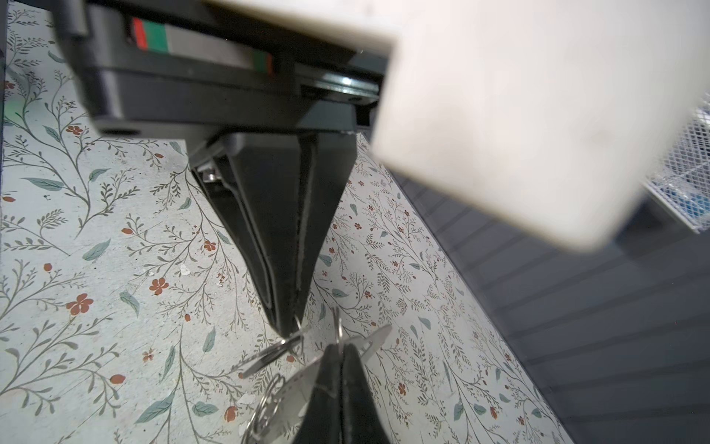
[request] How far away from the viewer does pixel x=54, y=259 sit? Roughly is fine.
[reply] The camera is 26 centimeters from pixel x=54, y=259.
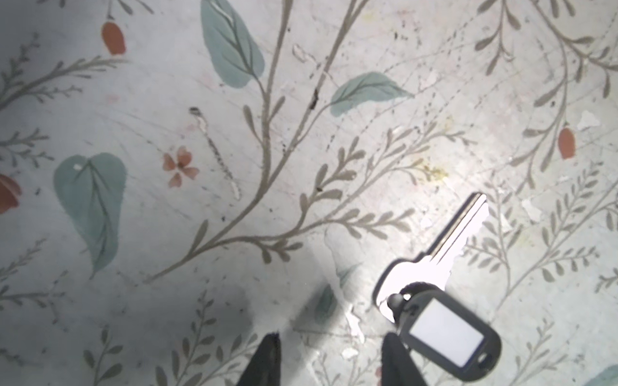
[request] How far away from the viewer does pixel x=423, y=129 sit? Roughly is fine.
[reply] The camera is 11 centimeters from pixel x=423, y=129.
